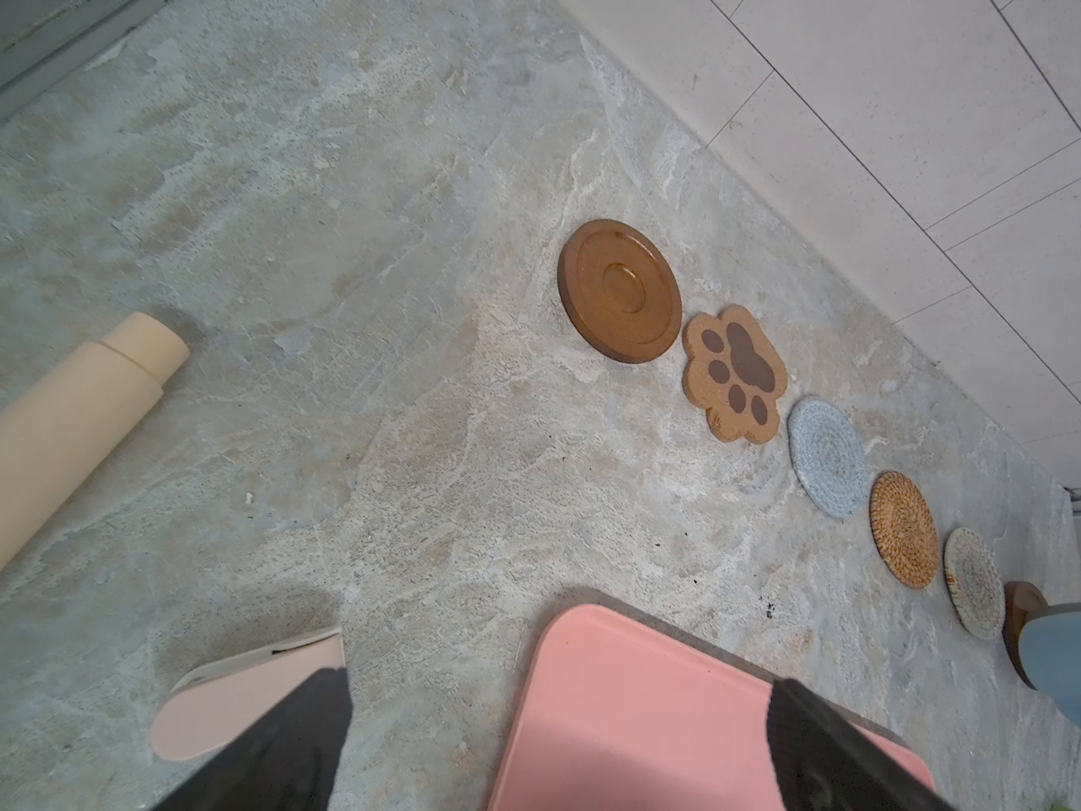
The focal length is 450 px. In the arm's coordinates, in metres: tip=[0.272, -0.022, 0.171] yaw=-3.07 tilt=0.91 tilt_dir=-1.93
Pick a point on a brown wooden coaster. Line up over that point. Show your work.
Brown wooden coaster: at (619, 291)
Going straight down, the gripper lands at: (414, 627)
Gap right in the picture: about 0.129 m
Gap up in the picture: about 0.221 m
Picture right, in the arm's axes = (cos(yaw), sin(yaw)) = (cos(-3.07), sin(-3.07)) = (-0.997, -0.072)
Picture up, in the arm's axes = (-sin(yaw), cos(yaw)) = (0.072, -0.997)
Move = gap right * picture right + gap up * picture up = 0.129 * (-0.997, -0.072) + 0.221 * (0.072, -0.997) = (-0.113, -0.230) m
Goal = tip + move = (0.272, -0.022) + (-0.113, -0.230) = (0.159, -0.252) m
Length of the move = sqrt((-0.113)^2 + (-0.230)^2) = 0.256 m
Lined up already (within 0.02 m)? 0.256 >= 0.02, so no
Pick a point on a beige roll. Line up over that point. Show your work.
Beige roll: at (38, 465)
Going straight down, the gripper lands at: (414, 627)
Gap right in the picture: about -0.145 m
Gap up in the picture: about 0.058 m
Picture right, in the arm's axes = (cos(yaw), sin(yaw)) = (cos(-3.07), sin(-3.07)) = (-0.997, -0.072)
Picture up, in the arm's axes = (-sin(yaw), cos(yaw)) = (0.072, -0.997)
Move = gap right * picture right + gap up * picture up = -0.145 * (-0.997, -0.072) + 0.058 * (0.072, -0.997) = (0.149, -0.047) m
Goal = tip + move = (0.272, -0.022) + (0.149, -0.047) = (0.421, -0.069) m
Length of the move = sqrt(0.149^2 + (-0.047)^2) = 0.156 m
Lined up already (within 0.02 m)? 0.156 >= 0.02, so no
